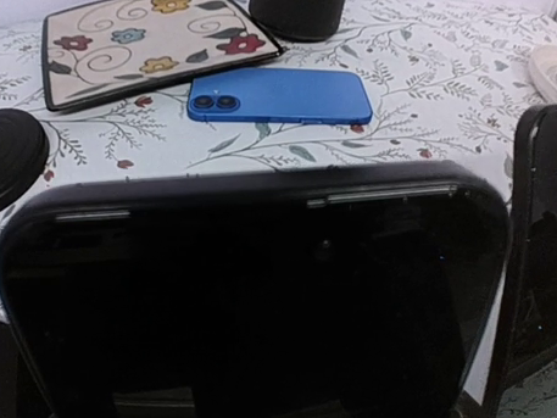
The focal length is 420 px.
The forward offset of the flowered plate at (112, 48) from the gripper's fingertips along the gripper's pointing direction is 331 mm.
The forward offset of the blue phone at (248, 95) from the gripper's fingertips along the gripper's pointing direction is 263 mm.
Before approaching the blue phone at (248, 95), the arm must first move 19 mm left and 9 mm up.
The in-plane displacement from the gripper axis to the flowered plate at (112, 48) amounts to 156 mm left and 45 mm up.
